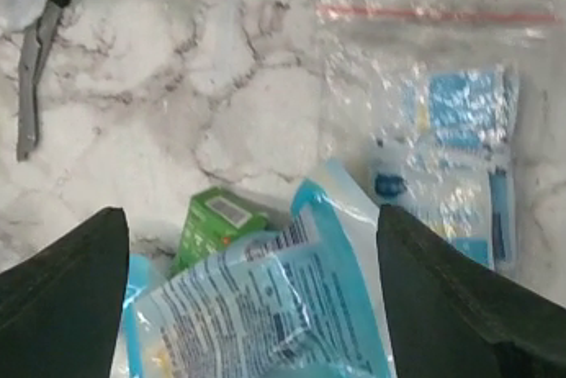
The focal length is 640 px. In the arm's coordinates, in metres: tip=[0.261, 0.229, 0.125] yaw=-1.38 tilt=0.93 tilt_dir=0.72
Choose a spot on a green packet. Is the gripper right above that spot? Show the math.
Green packet: at (220, 218)
Where the gripper would land: (420, 163)
Error right in the image ≈ -0.083 m
Error up in the image ≈ -0.028 m
Image right, in the arm's axes = (cos(yaw), sin(yaw)) = (cos(-1.38), sin(-1.38)) = (0.190, -0.982)
Image up, in the arm's axes = (-sin(yaw), cos(yaw)) = (0.982, 0.190)
Move = error right × image right + error up × image up = -0.083 × (0.190, -0.982) + (-0.028) × (0.982, 0.190) = (-0.043, 0.076) m
Target = tip + move = (0.261, 0.229) + (-0.043, 0.076) = (0.218, 0.305) m
Length of the move = √((-0.043)² + 0.076²) = 0.087 m
Lined up (within 0.02 m)? 0.087 ≥ 0.02, so no
